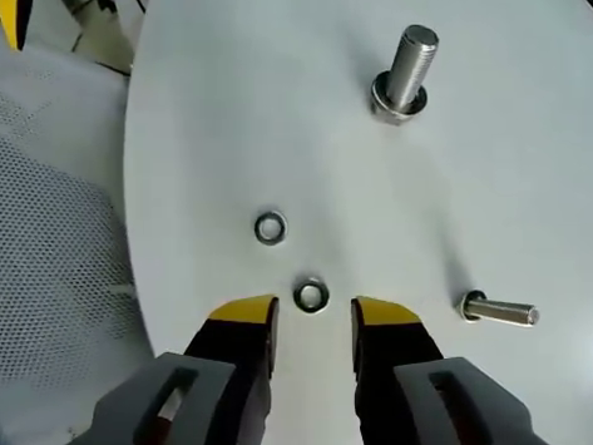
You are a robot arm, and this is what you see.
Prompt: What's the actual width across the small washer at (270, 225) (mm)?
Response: 18 millimetres

